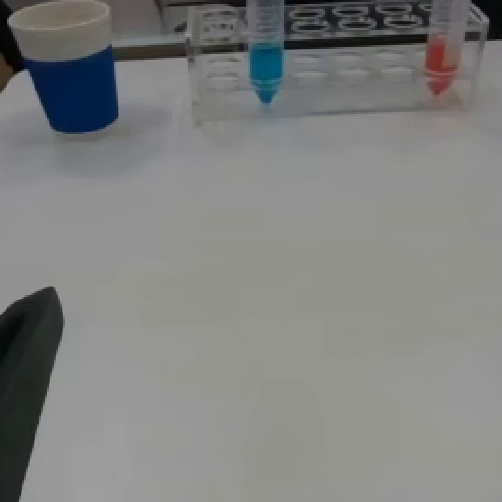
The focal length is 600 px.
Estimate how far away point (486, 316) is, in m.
0.324
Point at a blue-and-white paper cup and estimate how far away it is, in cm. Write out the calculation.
Location: (60, 28)
Opposite edges: (30, 72), (113, 62)
Size in pixels = √((113 - 30)² + (72 - 62)²) = 84 px
Real size ≈ 6.4 cm
Depth = focal length × real size / size in pixels = 600 × 6.4 / 84 = 45.7 cm
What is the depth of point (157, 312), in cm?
33.9
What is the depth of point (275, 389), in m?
0.294
